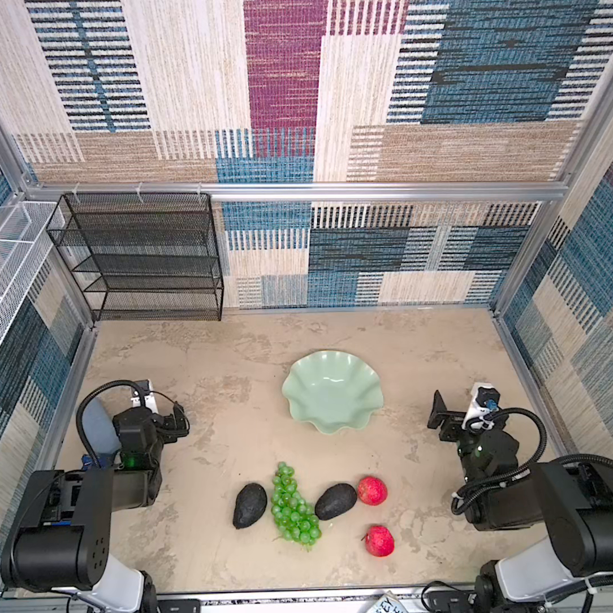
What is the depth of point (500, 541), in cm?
83.5
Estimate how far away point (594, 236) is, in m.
0.90
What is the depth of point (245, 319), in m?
1.22
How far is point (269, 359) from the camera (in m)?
1.12
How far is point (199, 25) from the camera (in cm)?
73.2
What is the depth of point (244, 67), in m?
0.78
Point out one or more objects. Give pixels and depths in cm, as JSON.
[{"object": "black wire shelf rack", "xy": [134, 256], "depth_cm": 112.5}]
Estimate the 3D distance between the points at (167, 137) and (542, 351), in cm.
101.8
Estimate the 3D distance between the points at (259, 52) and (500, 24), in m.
0.42
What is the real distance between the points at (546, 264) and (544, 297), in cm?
8.0
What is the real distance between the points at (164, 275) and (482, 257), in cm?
85.8
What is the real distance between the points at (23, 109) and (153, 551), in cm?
89.4
